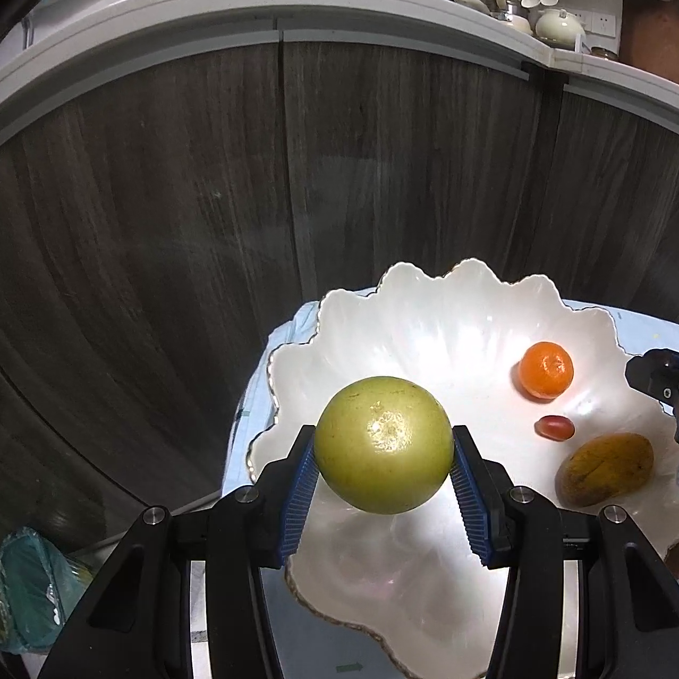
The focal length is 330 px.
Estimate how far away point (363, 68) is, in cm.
24.5
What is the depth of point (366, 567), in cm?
14.3
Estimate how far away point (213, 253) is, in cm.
29.4
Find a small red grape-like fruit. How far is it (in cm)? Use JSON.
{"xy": [553, 428], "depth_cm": 21.2}
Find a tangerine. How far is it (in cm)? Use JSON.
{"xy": [545, 370], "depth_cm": 22.4}
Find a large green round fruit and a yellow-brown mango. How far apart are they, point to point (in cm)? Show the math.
Large green round fruit: at (383, 444), depth: about 8.9 cm
Yellow-brown mango: at (603, 468), depth: about 16.5 cm
Offset across the image: about 15.0 cm
Depth offset = 16.5 - 8.9 = 7.6 cm
Distance = sqrt(offset across the image^2 + depth offset^2) = sqrt(15.0^2 + 7.6^2) = 16.8 cm
